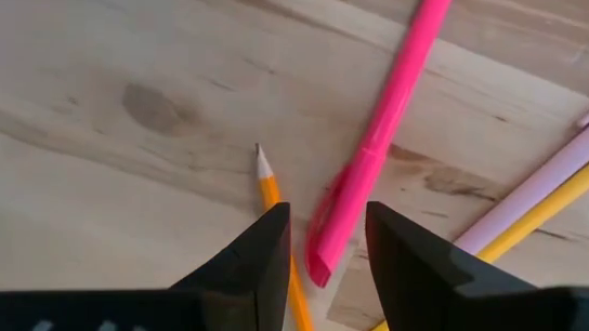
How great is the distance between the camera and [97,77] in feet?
0.474

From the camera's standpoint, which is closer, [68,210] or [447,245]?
[447,245]

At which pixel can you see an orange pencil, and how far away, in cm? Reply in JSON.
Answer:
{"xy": [272, 193], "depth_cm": 15.0}

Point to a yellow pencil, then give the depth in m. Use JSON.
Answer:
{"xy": [552, 204], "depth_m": 0.142}

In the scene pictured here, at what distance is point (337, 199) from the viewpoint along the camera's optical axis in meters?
0.151

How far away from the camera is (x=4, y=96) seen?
0.489 ft

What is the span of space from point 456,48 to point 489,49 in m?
0.013

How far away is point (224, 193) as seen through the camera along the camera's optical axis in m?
0.153

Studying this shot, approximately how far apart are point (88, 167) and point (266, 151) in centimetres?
8.0

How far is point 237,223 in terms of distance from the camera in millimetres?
157

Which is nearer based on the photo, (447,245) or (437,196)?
(447,245)

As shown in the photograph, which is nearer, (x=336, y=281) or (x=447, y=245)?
(x=447, y=245)

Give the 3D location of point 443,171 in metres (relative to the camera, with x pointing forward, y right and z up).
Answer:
(0.145, 0.062, -0.002)

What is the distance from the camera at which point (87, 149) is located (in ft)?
0.501

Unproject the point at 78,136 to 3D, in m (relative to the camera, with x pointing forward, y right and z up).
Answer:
(0.152, -0.094, 0.013)

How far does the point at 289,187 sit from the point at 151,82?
0.072 meters

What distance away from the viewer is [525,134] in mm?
139

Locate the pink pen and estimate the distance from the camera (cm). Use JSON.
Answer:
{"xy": [384, 135], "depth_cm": 14.2}

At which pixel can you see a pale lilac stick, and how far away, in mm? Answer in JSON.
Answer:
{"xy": [563, 167], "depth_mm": 139}

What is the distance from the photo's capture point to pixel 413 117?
140 mm

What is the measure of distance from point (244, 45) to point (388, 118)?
6.4 centimetres
